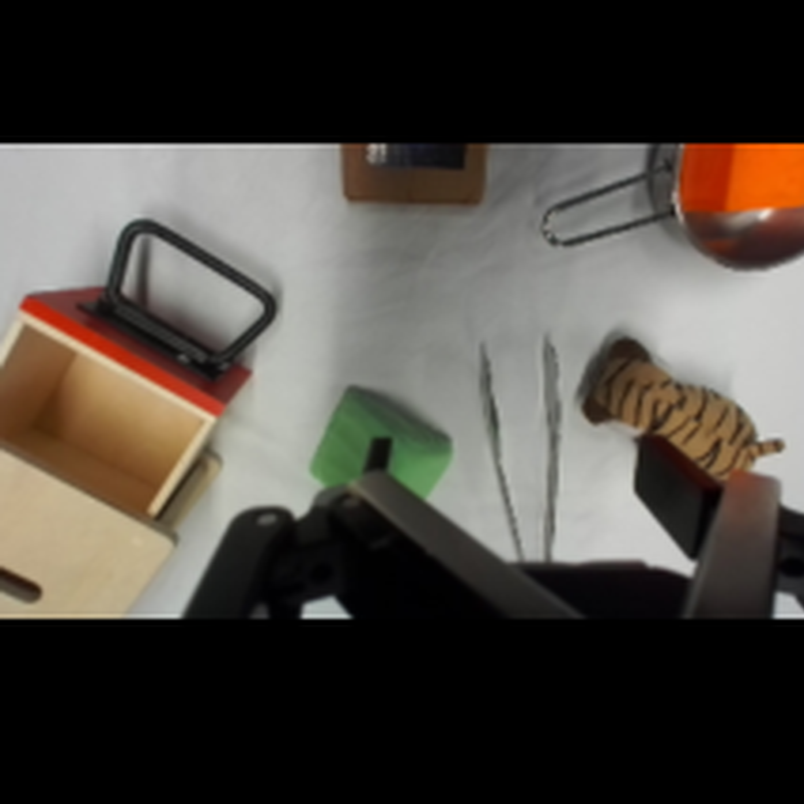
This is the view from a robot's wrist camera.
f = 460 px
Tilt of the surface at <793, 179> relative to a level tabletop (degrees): 3°
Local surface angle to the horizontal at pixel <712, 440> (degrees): 15°
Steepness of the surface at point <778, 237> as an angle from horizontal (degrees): 45°
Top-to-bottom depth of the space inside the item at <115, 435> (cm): 9.0 cm
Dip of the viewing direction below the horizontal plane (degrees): 69°
